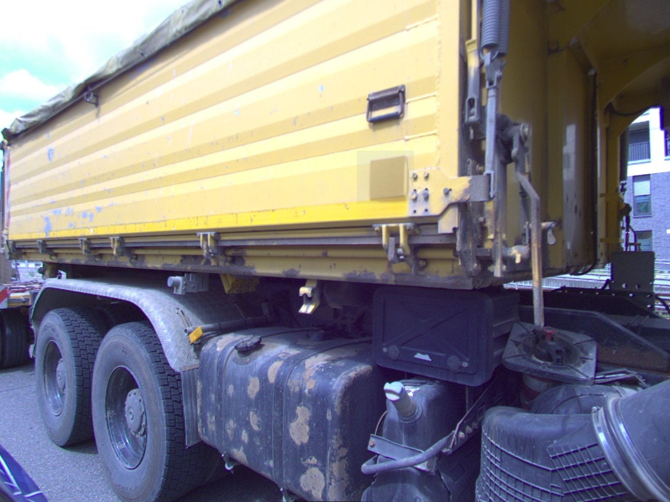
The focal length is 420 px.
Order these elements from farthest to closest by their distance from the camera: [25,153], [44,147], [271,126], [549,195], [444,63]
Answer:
[25,153]
[44,147]
[271,126]
[549,195]
[444,63]

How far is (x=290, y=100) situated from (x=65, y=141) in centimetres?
231

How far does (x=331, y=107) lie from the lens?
141 cm

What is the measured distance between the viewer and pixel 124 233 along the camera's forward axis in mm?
2561

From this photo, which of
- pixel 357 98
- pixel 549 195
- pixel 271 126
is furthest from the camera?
pixel 271 126

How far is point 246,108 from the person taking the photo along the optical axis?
5.01 ft

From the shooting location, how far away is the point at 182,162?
5.44 ft

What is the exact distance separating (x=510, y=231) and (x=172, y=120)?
135 cm

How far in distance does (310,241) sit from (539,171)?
2.90 ft

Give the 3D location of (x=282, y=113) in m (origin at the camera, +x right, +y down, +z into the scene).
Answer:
(-0.19, -0.49, 1.51)

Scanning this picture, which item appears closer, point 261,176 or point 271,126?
point 271,126

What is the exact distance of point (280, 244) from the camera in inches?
61.8

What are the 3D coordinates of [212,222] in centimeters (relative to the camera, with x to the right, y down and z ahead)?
(-59, -13, 199)

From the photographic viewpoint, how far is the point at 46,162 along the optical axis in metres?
3.19

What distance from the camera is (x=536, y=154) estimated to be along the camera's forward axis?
4.18ft

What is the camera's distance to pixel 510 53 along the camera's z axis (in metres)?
1.01

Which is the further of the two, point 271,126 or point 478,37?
point 271,126

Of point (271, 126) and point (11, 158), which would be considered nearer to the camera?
point (271, 126)

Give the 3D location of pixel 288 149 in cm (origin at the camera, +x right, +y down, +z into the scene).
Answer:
(-21, -44, 186)

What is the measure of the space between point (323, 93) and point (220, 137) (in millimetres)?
458

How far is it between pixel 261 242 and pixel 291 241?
0.12 metres

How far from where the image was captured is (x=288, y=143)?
184 cm

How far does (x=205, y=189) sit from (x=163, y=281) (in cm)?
102
